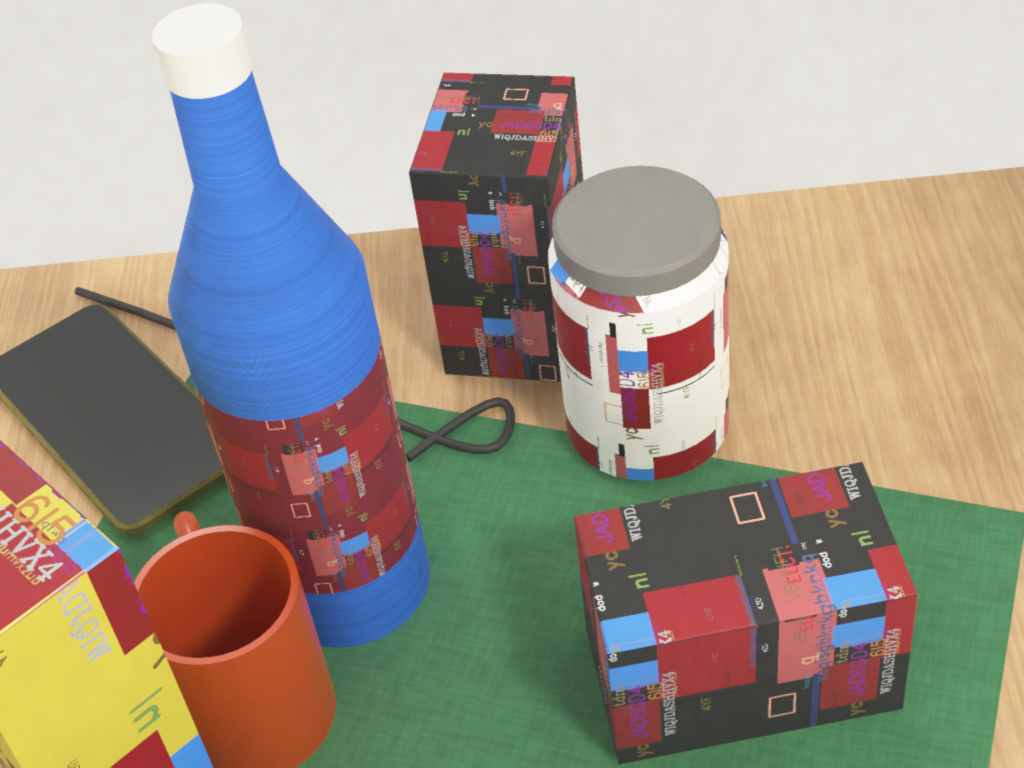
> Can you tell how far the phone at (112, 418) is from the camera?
~84.7 centimetres.
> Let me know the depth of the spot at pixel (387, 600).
~73.4 centimetres.
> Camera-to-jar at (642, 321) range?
~71.3 centimetres.
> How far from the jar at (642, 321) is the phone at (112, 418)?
~29.3 centimetres.
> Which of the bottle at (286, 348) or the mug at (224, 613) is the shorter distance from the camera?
The bottle.
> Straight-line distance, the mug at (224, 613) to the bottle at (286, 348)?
~16.3 centimetres.
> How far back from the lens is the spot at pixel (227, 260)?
~59.9 centimetres.
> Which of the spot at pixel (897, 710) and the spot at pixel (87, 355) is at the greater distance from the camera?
The spot at pixel (87, 355).
